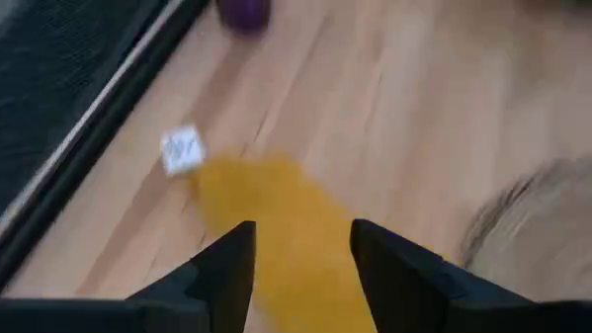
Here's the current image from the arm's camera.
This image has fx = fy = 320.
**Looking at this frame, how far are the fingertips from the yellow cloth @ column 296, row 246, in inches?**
The gap from the gripper tips to the yellow cloth @ column 296, row 246 is around 6.7 in.

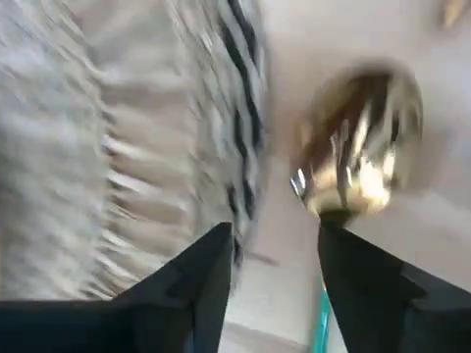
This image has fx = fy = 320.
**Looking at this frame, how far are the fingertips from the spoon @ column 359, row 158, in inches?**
The gap from the gripper tips to the spoon @ column 359, row 158 is around 1.5 in.

